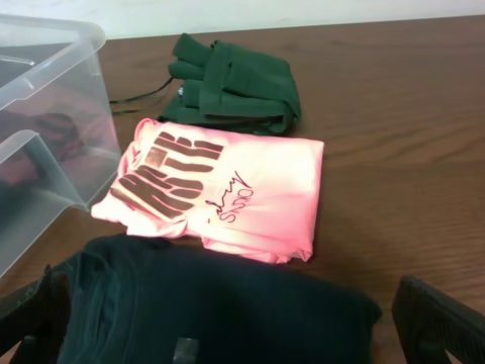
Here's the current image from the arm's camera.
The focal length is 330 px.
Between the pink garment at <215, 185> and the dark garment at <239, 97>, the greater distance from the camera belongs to the dark garment.
